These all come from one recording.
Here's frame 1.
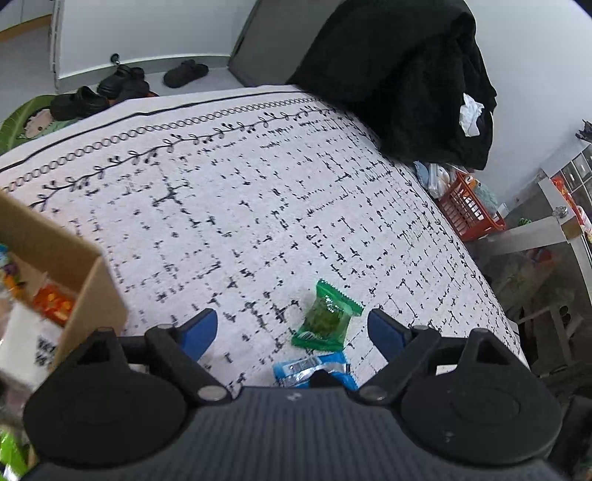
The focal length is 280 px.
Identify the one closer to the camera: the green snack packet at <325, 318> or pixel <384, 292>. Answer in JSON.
{"value": "green snack packet at <325, 318>"}
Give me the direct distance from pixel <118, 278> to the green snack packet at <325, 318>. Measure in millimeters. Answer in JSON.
{"value_mm": 172}
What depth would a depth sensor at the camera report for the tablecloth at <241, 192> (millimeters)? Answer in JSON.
{"value_mm": 277}
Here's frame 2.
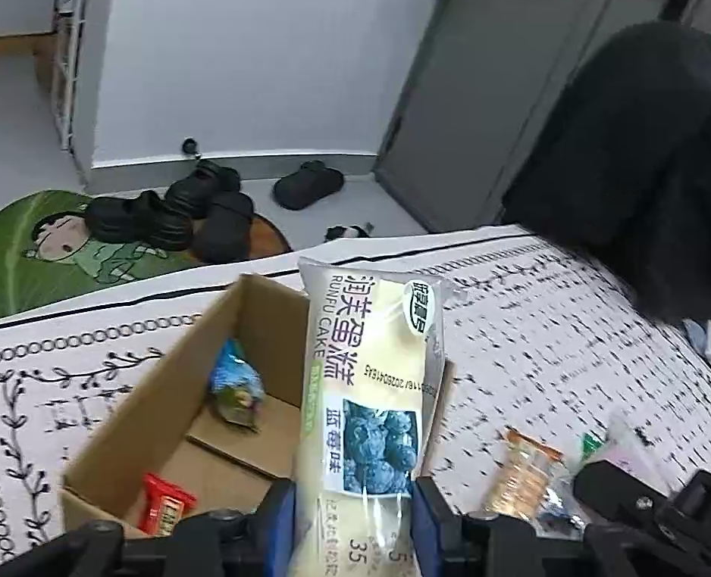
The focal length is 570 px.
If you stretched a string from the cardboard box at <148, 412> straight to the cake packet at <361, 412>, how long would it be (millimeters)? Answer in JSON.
{"value_mm": 183}
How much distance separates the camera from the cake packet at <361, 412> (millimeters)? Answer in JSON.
{"value_mm": 146}
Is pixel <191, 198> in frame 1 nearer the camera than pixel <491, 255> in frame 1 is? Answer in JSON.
{"value": true}
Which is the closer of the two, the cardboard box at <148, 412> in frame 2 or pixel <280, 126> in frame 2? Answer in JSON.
{"value": "cardboard box at <148, 412> in frame 2"}
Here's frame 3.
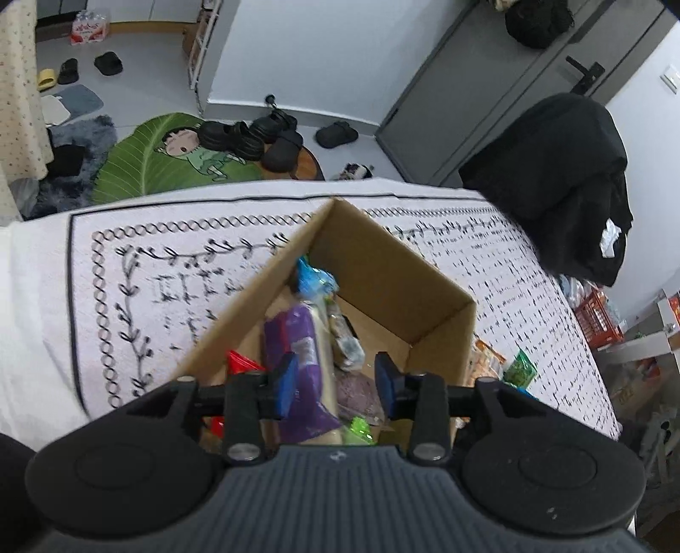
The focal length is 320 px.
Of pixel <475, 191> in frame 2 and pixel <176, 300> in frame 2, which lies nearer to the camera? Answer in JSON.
{"value": "pixel <176, 300> in frame 2"}
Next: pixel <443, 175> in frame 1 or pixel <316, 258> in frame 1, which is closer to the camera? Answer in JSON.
{"value": "pixel <316, 258> in frame 1"}
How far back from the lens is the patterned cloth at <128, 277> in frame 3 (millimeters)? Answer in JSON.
{"value_mm": 226}
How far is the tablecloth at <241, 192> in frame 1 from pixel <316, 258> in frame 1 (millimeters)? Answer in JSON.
{"value_mm": 103}
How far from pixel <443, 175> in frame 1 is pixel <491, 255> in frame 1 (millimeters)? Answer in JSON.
{"value_mm": 233}
